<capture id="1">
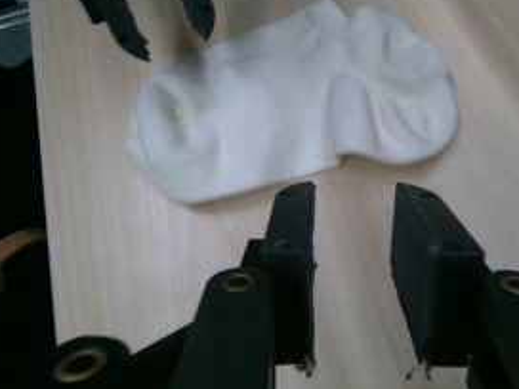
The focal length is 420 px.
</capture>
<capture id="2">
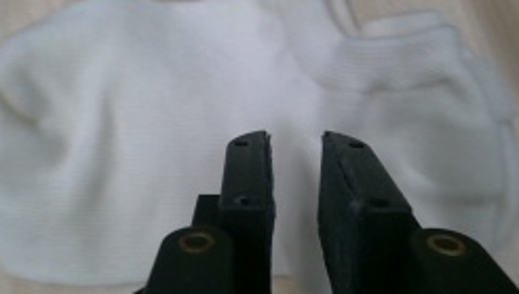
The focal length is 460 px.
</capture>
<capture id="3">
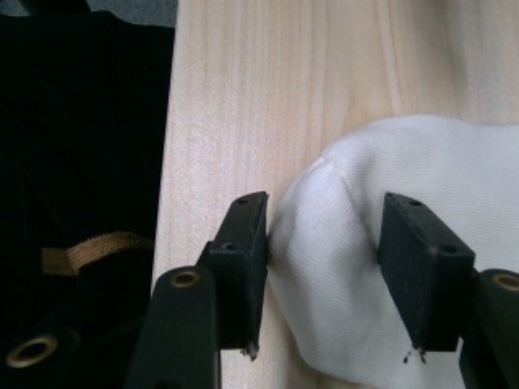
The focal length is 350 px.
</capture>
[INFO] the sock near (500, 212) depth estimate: 10.8 centimeters.
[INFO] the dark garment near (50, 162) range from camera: 21.9 centimeters.
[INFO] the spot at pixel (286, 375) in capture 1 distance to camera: 15.3 centimeters.
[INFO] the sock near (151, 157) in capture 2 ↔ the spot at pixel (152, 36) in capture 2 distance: 3.9 centimeters.
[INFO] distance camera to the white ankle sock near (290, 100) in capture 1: 19.0 centimeters.
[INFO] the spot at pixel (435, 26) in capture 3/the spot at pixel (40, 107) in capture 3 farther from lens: The spot at pixel (40, 107) in capture 3.
